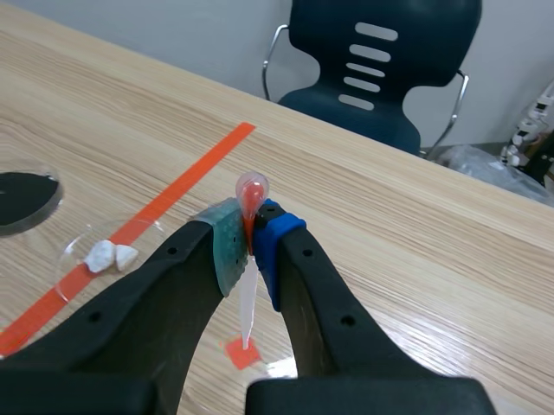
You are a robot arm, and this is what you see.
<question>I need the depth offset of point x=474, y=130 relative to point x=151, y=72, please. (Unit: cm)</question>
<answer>101.9</answer>
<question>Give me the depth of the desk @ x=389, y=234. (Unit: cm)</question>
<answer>33.0</answer>
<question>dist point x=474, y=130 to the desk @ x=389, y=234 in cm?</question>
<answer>144.4</answer>
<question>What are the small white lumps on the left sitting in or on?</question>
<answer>The white lumps are in a clear round dish on the table, over the long orange tape strip.</answer>
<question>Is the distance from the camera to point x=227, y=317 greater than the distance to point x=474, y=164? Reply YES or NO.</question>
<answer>NO</answer>
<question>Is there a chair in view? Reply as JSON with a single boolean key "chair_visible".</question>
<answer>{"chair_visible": true}</answer>
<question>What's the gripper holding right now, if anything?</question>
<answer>It's holding a small translucent plastic dropper-like piece with a rounded bulb at the top and a thin tip pointing down.</answer>
